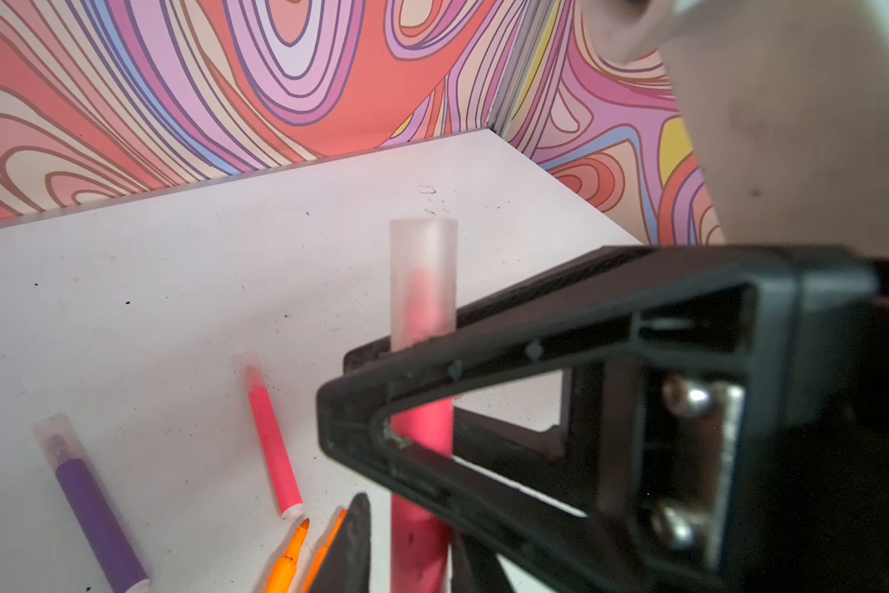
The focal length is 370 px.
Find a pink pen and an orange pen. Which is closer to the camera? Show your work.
Pink pen: at (281, 472), depth ≈ 26.8 cm
Orange pen: at (281, 577), depth ≈ 23.0 cm
Depths: 23.0 < 26.8
Closer to the camera: orange pen
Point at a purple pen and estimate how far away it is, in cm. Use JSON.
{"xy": [121, 566], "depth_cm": 21.8}
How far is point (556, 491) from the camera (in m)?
0.10
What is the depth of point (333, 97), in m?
0.54
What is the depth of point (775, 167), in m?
0.07
